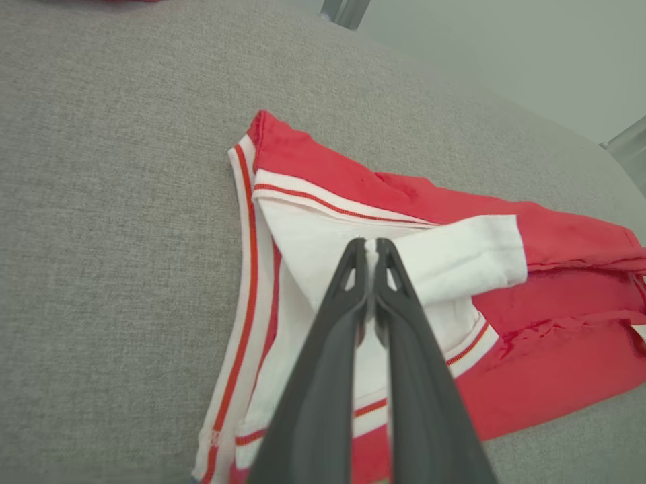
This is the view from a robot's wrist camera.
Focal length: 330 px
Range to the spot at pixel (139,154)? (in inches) 7.3 in
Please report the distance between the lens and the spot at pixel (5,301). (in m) 0.139 m
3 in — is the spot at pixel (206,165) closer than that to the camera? no
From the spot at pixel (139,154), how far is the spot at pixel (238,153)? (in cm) 5.1 cm
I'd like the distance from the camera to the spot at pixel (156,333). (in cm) 15.2 cm
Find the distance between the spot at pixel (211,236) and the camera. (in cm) 17.8 cm
